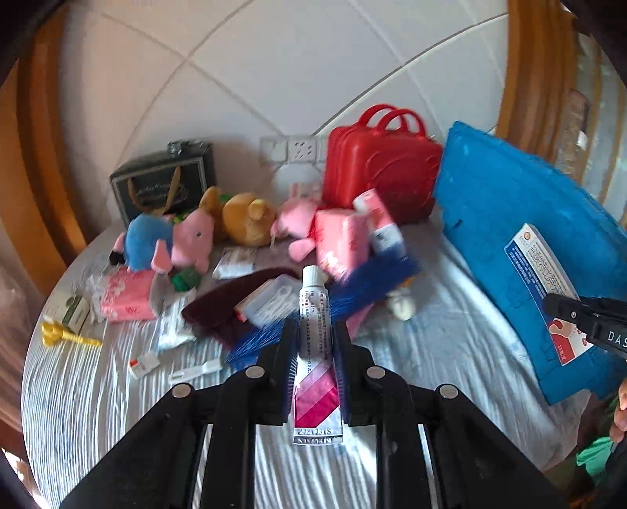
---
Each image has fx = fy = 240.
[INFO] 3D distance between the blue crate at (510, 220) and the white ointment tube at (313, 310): 39.3 centimeters
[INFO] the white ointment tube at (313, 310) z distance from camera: 12.6 centimeters
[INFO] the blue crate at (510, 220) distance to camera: 30.3 centimeters
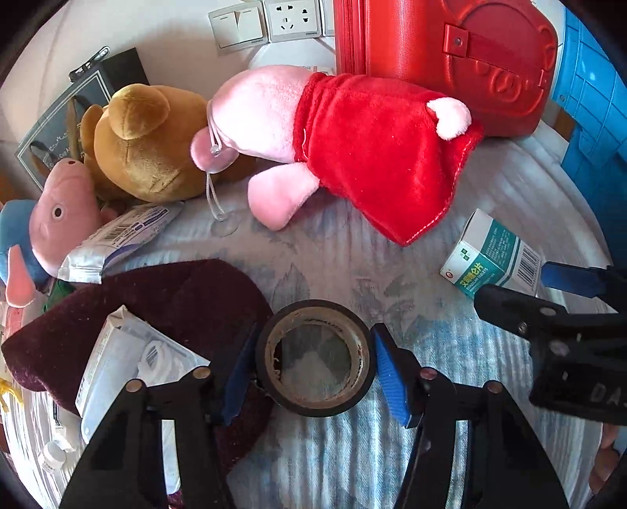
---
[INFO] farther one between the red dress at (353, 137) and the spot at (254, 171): the spot at (254, 171)
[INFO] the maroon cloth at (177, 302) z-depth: 11.7 centimeters
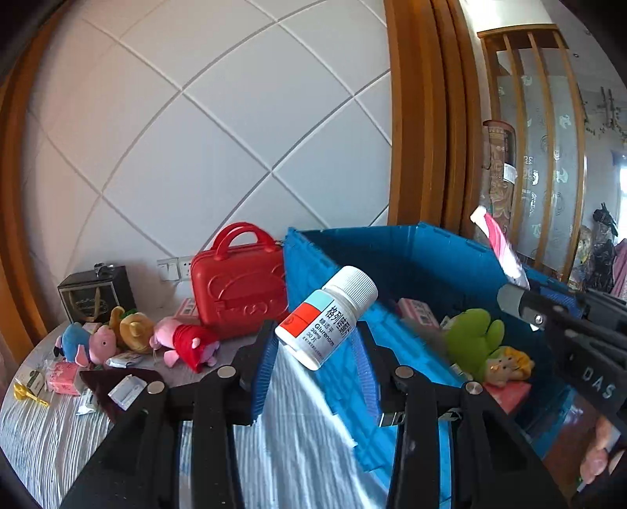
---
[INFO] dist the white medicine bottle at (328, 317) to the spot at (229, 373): 5.2 centimeters
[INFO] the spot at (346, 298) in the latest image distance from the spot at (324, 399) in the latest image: 40.6 centimeters
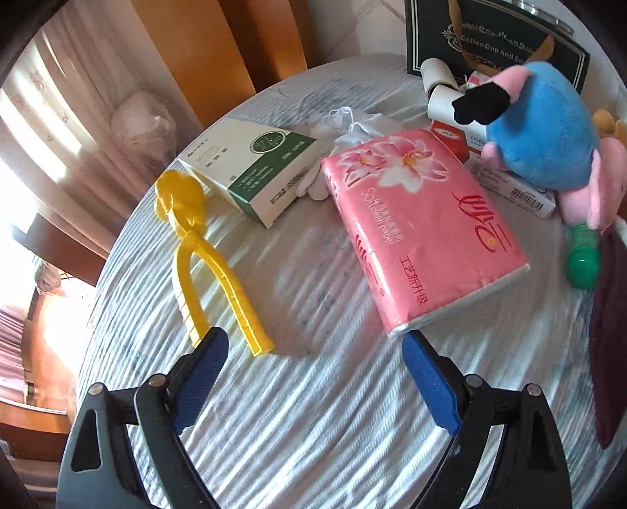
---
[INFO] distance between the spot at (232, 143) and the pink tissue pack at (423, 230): 17.8 centimeters
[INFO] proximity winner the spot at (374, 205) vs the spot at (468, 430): the spot at (468, 430)
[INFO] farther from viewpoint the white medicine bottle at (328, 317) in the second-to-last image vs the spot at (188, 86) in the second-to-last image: the spot at (188, 86) in the second-to-last image
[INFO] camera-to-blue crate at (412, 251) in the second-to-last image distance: 65.9 centimeters
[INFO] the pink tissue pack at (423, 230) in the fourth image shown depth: 12.0 centimeters
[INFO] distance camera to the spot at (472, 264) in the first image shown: 43.2 centimeters
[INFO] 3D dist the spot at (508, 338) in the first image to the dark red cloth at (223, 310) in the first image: 49.8 centimeters
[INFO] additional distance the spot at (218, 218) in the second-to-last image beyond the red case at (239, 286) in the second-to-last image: 15.2 centimeters
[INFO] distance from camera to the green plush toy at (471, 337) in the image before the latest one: 36.0 centimeters
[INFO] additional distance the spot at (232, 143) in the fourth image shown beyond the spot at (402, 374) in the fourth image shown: 6.7 centimeters
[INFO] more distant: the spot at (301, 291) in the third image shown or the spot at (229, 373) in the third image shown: the spot at (301, 291) in the third image shown
